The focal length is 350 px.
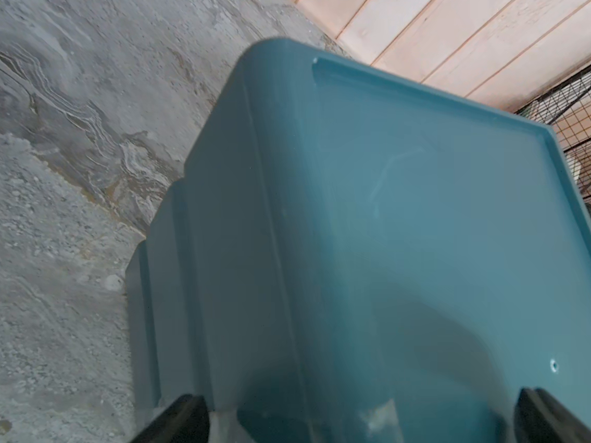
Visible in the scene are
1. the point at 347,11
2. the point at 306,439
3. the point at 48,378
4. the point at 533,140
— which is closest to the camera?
the point at 306,439

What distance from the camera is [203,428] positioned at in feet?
0.32

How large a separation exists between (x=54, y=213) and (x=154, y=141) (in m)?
0.08

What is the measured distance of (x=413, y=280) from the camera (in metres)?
0.09

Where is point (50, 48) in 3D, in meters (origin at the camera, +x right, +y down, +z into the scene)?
(-0.177, -0.122, 0.294)

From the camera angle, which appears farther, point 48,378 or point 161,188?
point 161,188

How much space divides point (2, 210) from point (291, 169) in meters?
0.24

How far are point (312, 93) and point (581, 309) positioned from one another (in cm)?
14.4

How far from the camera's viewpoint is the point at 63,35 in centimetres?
30.1

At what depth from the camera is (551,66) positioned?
0.44 meters

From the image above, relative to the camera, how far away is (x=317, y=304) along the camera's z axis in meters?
0.07

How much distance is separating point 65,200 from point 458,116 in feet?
0.84

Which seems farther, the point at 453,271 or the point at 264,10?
the point at 264,10

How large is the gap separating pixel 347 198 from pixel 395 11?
466 mm

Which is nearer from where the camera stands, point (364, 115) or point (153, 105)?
point (364, 115)

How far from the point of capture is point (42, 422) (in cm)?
22.7

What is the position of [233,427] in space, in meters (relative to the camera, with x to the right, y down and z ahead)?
(-0.015, 0.050, 0.099)

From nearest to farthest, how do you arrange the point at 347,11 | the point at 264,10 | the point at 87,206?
the point at 87,206 < the point at 264,10 < the point at 347,11

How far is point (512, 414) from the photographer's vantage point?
89mm

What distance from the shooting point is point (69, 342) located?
0.24m

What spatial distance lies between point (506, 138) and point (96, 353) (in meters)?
0.27

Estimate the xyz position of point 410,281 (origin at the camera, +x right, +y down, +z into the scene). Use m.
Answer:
(0.030, 0.015, 0.089)

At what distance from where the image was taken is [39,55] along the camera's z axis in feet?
0.95
